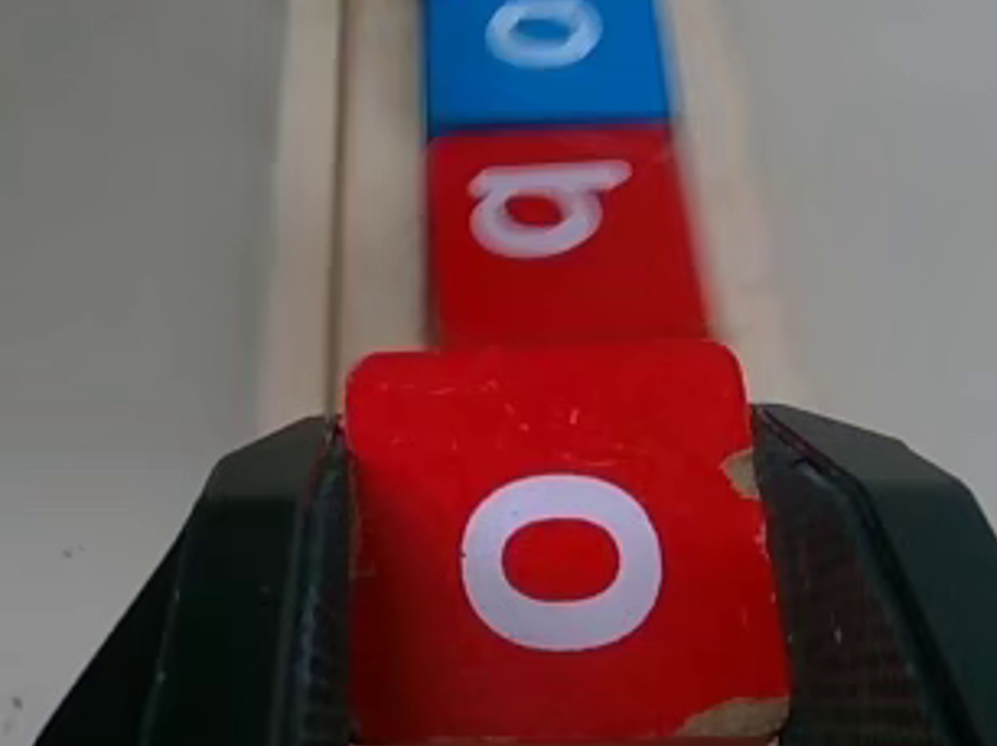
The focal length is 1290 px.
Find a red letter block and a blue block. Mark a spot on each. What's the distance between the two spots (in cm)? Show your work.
Red letter block: pixel (565, 604), depth: about 8.7 cm
Blue block: pixel (539, 40), depth: about 16.8 cm
Difference across the image: about 5.6 cm
Depth difference = 16.8 - 8.7 = 8.1 cm
Total distance = sqrt(difference across the image^2 + depth difference^2) = sqrt(5.6^2 + 8.1^2) = 9.8 cm
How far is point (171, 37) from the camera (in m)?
0.182
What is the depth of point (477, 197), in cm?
15.4
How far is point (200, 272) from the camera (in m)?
0.160
